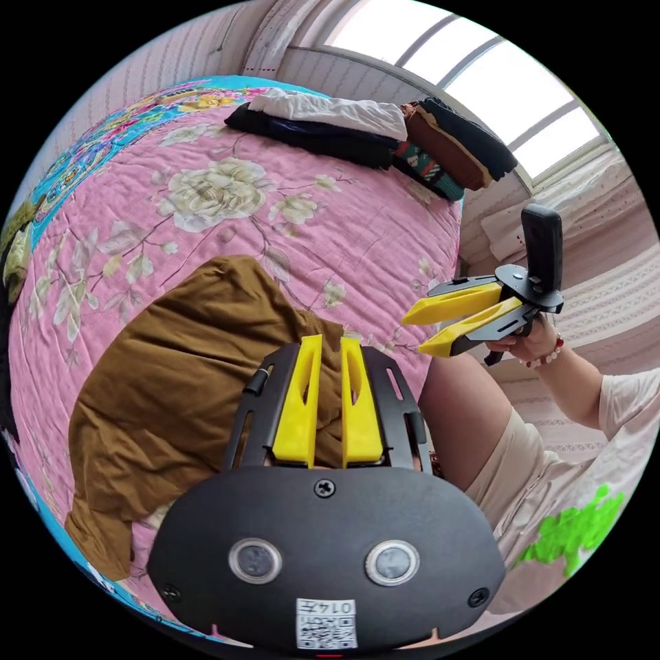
1. Of the brown long sleeve at (172, 385) and the pink floral quilt at (344, 234), which has the smaller depth?
the brown long sleeve
2. Of the spot at pixel (430, 237) and the spot at pixel (438, 205), which has the smaller depth?
the spot at pixel (430, 237)
3. Of the spot at pixel (423, 232) and the spot at pixel (223, 278), which has the smaller depth?
the spot at pixel (223, 278)
4. Of the spot at pixel (353, 234) and the spot at pixel (255, 281), which has the smaller depth?
the spot at pixel (255, 281)
5. For this image, determine the depth of the spot at pixel (444, 225).
approximately 0.391 m
6. What distance is there between the brown long sleeve at (172, 385) and the pink floral quilt at (344, 234)?
approximately 0.271 m
7. Judging from the image, how far is the spot at pixel (438, 205) from the spot at pixel (423, 232)?
approximately 0.191 m
